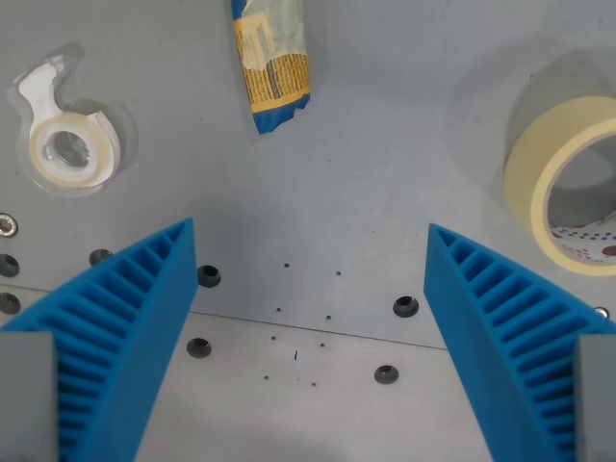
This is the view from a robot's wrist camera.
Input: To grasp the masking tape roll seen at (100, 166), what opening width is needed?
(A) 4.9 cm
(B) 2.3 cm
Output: A
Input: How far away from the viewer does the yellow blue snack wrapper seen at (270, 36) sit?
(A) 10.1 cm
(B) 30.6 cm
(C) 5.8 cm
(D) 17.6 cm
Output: B
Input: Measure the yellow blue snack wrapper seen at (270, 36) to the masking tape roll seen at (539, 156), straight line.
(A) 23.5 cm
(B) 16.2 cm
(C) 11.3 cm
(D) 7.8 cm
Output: B
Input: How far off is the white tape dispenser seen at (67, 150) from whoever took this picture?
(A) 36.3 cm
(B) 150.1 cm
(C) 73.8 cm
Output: A
